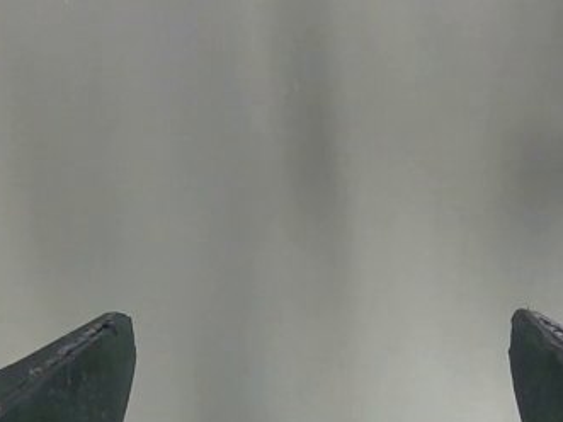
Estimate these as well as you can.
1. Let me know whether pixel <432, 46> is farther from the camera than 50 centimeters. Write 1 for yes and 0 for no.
0
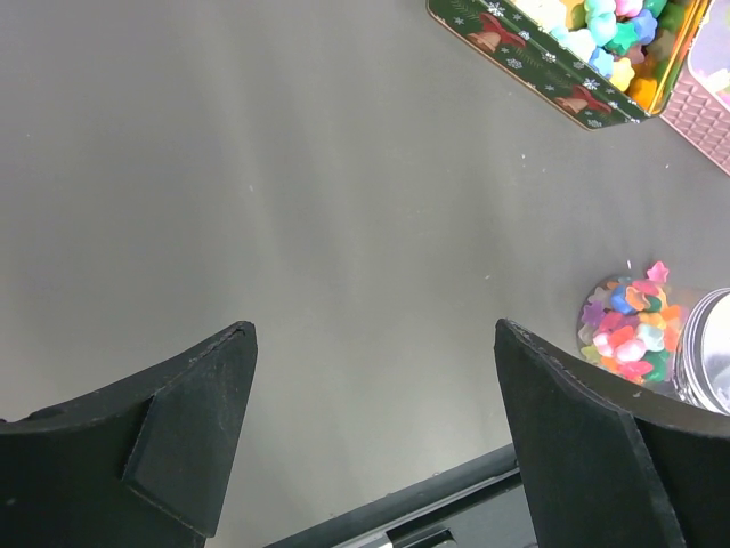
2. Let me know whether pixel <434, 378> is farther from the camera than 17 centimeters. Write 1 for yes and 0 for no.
1
